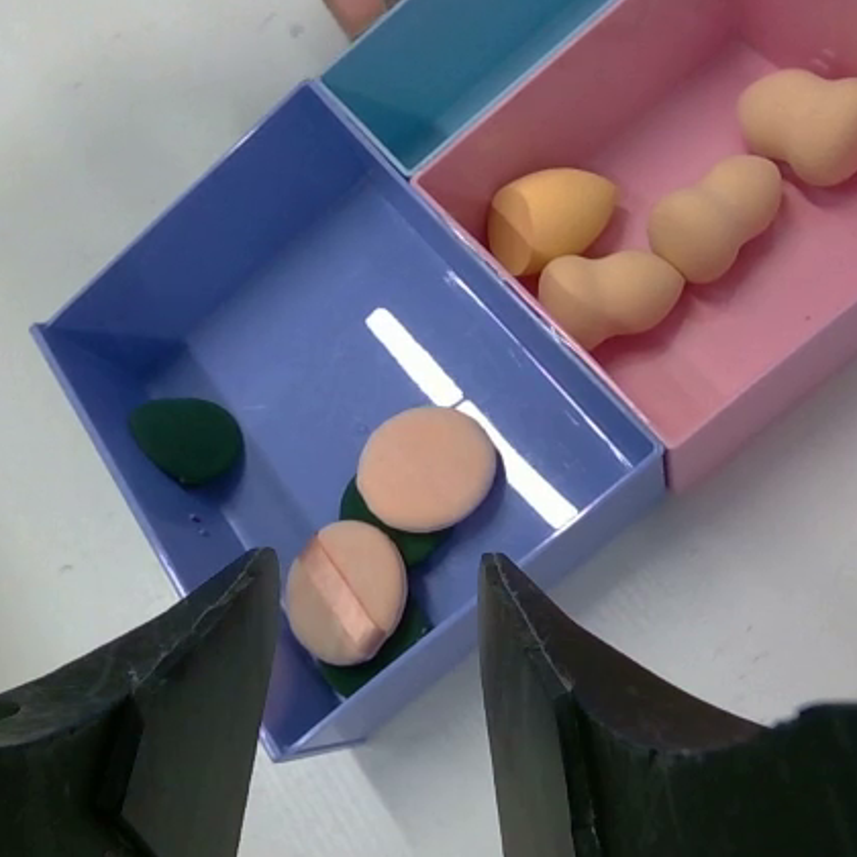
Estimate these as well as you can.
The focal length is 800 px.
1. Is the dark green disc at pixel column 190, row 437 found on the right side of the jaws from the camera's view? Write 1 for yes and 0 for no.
0
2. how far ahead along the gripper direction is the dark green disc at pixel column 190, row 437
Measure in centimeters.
about 16.8 cm
